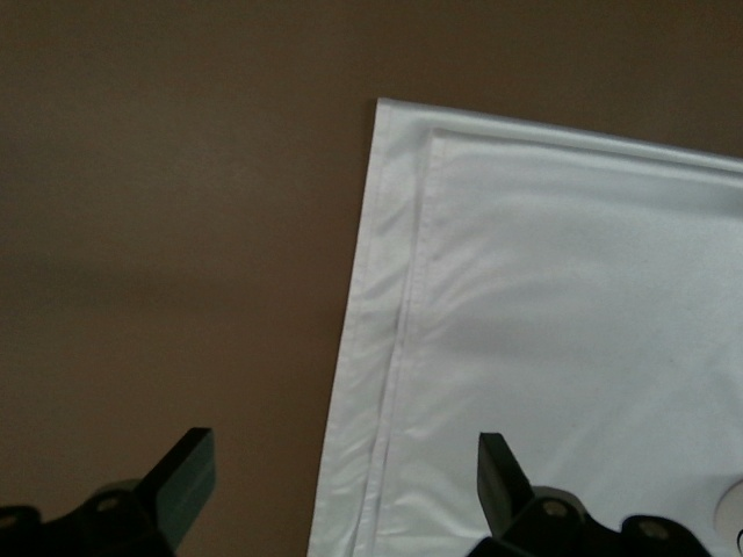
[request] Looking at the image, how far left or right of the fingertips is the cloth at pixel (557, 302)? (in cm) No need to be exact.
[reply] 16 centimeters to the right
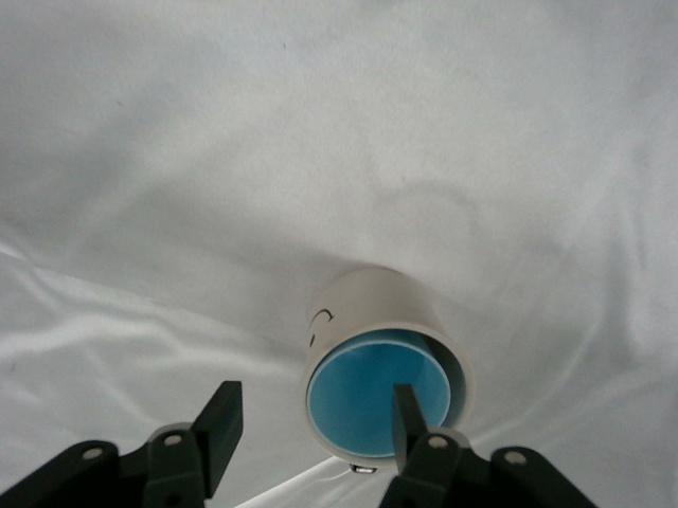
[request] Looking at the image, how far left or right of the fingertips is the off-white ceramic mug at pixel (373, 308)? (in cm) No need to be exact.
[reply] 3 centimeters to the right
